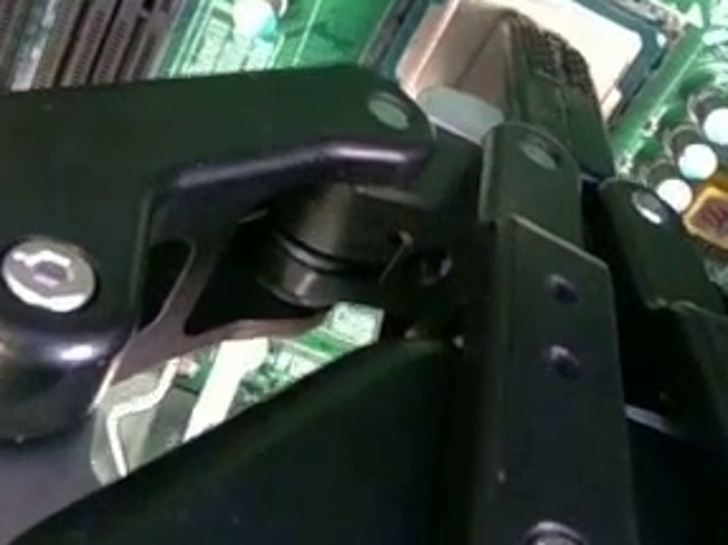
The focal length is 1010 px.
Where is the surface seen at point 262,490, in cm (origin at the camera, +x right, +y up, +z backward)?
(-0.7, -1.4, -6.9)

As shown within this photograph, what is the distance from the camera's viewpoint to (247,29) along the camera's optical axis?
15.4 centimetres

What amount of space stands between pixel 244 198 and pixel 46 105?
0.067 feet

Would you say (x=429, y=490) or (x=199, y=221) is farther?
(x=199, y=221)

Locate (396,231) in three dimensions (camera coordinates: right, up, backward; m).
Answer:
(0.004, 0.005, -0.111)

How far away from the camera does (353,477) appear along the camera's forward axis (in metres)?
0.074

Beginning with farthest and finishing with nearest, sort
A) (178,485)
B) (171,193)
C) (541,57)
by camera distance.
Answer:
(541,57)
(171,193)
(178,485)

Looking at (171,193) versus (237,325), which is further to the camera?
(237,325)

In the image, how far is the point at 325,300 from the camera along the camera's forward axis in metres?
0.113

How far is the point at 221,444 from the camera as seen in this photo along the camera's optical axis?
0.239 ft

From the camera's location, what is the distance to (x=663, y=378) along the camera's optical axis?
99 mm

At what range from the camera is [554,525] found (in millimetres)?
69

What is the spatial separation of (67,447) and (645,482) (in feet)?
0.153

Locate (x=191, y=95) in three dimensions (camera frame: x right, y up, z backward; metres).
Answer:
(-0.017, 0.018, -0.099)

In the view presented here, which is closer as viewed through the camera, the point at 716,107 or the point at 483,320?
the point at 483,320

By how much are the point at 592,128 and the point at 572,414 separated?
0.069 metres

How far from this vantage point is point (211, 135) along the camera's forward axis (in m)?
0.096

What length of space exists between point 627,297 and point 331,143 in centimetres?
3.7

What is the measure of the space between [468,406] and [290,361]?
121 millimetres

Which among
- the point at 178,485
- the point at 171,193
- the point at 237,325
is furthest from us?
the point at 237,325

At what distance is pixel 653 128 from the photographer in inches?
6.48

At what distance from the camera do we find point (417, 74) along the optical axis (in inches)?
6.10

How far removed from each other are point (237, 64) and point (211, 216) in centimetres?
7.2
